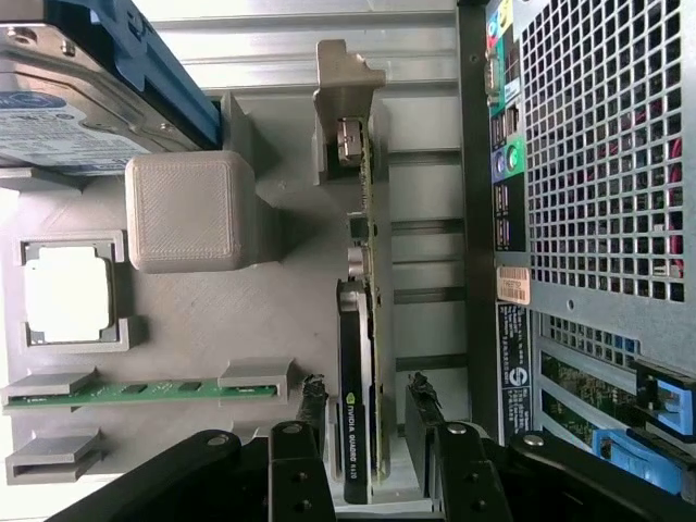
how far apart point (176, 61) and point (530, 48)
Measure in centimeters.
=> 14.5
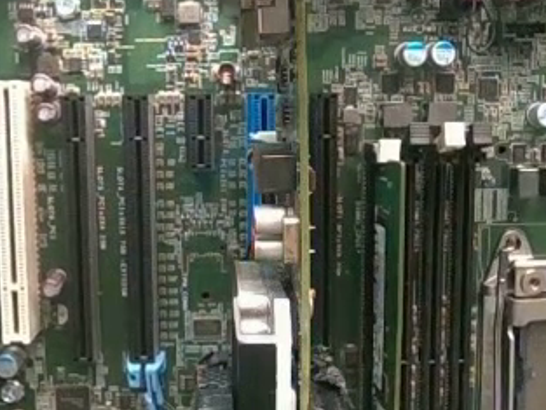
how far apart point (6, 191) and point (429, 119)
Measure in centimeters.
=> 14.1
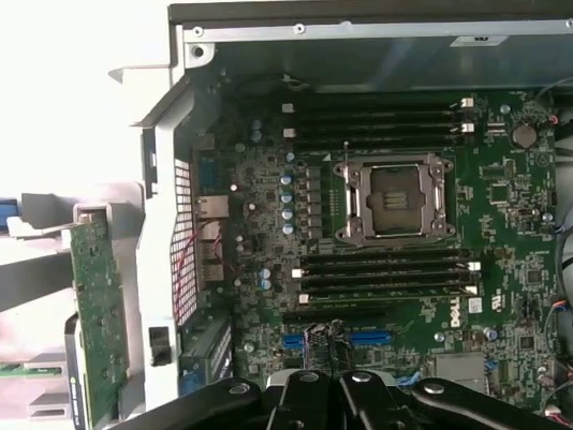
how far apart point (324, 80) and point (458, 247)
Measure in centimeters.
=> 18.0
